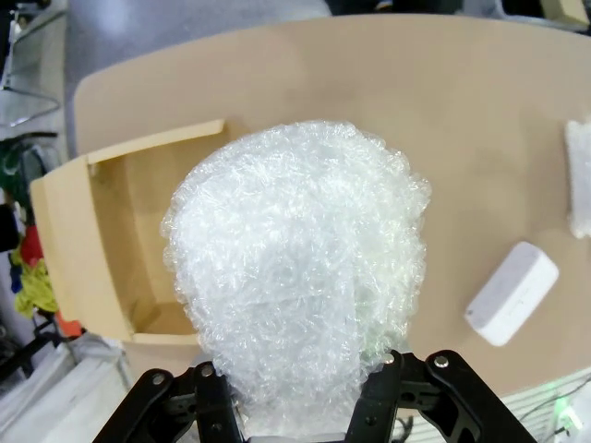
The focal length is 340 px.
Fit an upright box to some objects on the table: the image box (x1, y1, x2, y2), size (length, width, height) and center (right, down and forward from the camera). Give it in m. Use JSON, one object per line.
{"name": "white rectangular box", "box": [464, 242, 559, 346], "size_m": [0.131, 0.057, 0.072], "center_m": [0.284, 0.092, 0.378]}

